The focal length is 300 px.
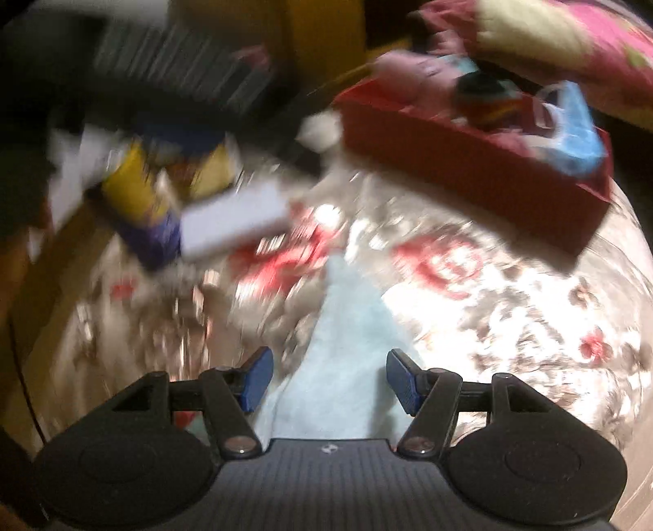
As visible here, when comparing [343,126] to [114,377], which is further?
[343,126]

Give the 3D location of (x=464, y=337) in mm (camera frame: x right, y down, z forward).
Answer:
(91, 36, 189)

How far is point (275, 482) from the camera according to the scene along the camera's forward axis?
4.5cm

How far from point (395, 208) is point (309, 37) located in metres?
0.690

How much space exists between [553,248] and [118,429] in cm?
30.5

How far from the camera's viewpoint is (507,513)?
0.033m

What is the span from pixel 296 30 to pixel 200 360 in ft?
2.584

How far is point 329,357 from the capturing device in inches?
7.34

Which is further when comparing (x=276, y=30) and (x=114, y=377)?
(x=276, y=30)

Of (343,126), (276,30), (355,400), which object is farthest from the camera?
(276,30)

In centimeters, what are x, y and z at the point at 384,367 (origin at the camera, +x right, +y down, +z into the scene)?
(3.3, 5.0, 17.8)

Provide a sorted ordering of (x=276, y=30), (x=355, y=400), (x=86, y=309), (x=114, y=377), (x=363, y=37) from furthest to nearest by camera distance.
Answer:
(x=363, y=37)
(x=276, y=30)
(x=86, y=309)
(x=114, y=377)
(x=355, y=400)

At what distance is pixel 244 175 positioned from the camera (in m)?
0.318

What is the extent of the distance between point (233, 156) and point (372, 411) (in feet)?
0.870

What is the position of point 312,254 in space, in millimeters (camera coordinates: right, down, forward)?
(-13, -24, 244)

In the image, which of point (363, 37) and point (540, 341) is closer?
point (540, 341)

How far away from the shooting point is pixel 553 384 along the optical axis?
0.518ft

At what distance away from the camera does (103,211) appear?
0.178 m

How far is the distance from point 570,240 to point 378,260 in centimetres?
17.4

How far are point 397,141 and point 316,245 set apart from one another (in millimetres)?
132

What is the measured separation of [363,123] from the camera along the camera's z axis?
278mm

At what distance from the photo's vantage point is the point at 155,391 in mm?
72

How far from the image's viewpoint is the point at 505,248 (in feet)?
0.733
